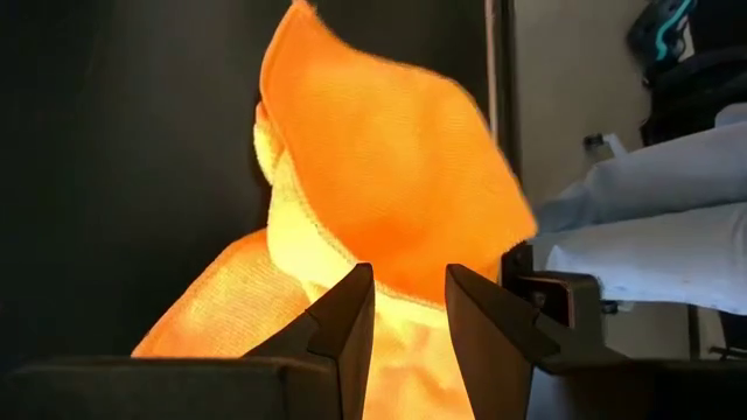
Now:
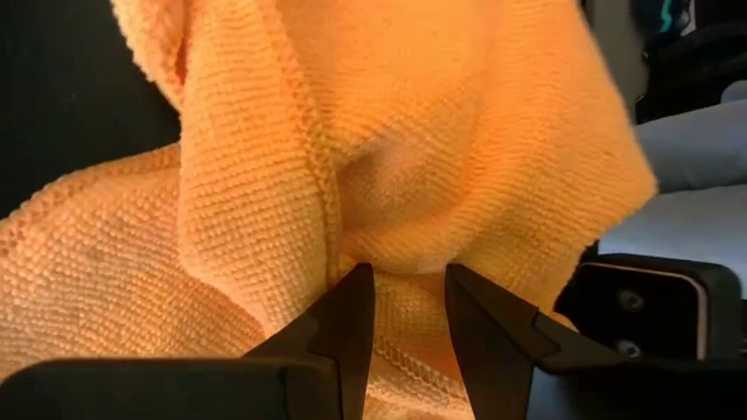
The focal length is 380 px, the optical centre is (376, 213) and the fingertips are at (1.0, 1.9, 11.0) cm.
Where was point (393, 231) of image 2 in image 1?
[388, 259]
